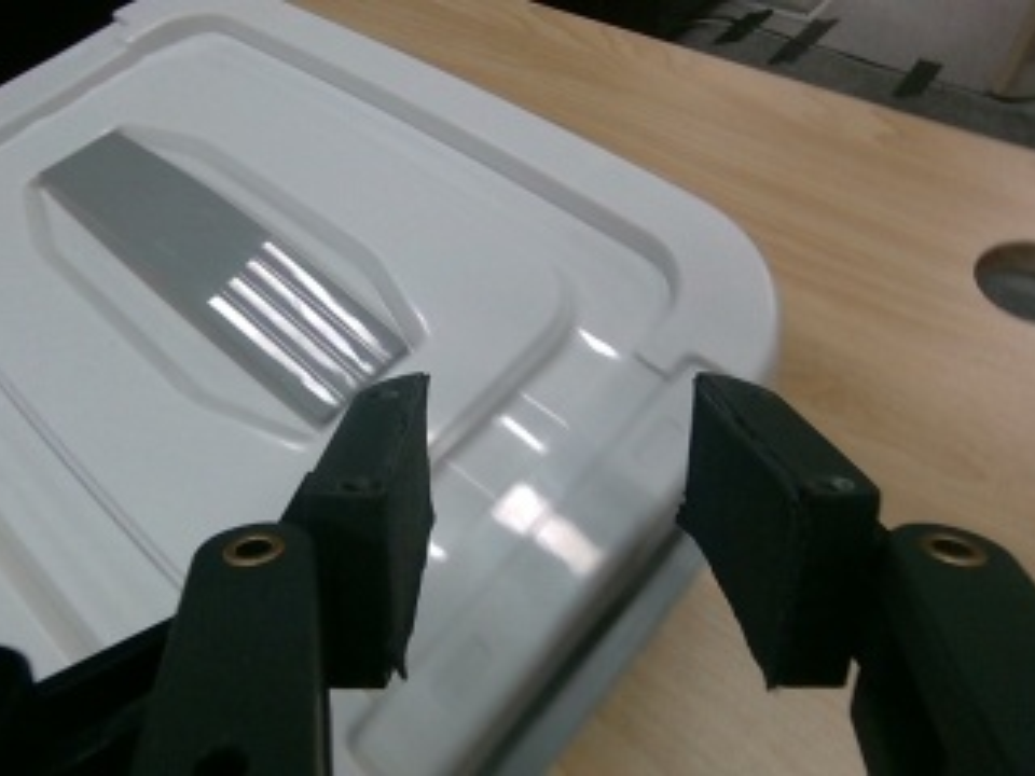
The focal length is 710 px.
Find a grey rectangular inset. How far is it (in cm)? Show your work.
Location: (192, 237)
Edges: (181, 315), (254, 224)
Size in pixels = sqrt((254 - 181)**2 + (315 - 224)**2) = 117 px
True size ~ 4.4 cm
Distance = focal length * true size / size in pixels = 710 * 4.4 / 117 = 26.7 cm
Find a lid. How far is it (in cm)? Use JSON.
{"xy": [63, 428], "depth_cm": 22.3}
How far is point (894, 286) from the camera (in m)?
0.307
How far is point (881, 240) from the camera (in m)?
0.323
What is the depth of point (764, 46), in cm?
154.2
